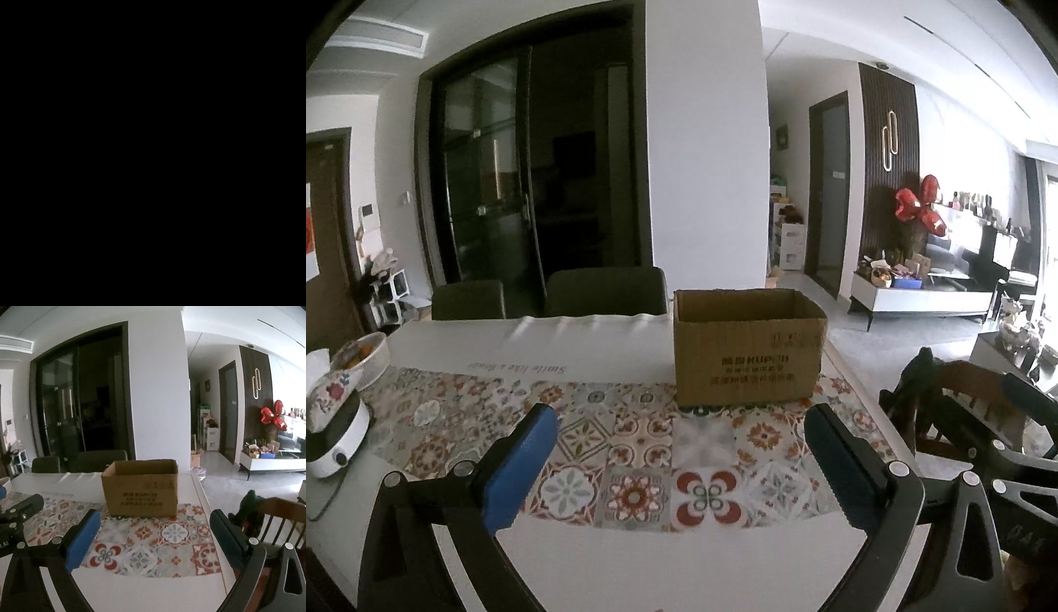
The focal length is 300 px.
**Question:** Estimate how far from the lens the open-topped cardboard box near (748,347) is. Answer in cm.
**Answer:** 41.8

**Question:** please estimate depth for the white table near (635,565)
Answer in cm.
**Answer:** 22.6

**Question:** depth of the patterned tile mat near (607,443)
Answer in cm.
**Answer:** 39.7

